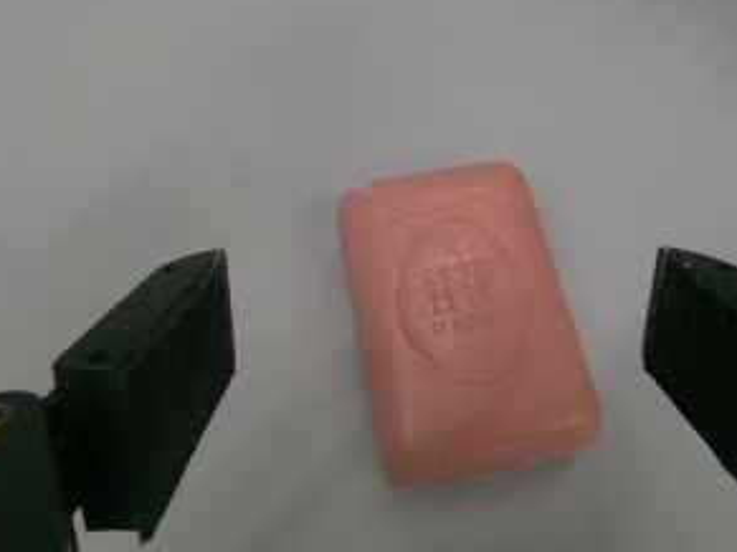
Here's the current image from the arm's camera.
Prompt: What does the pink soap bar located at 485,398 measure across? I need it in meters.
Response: 0.051 meters

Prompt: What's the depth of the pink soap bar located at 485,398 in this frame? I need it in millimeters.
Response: 125 millimeters

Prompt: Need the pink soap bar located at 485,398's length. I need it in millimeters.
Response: 75 millimeters

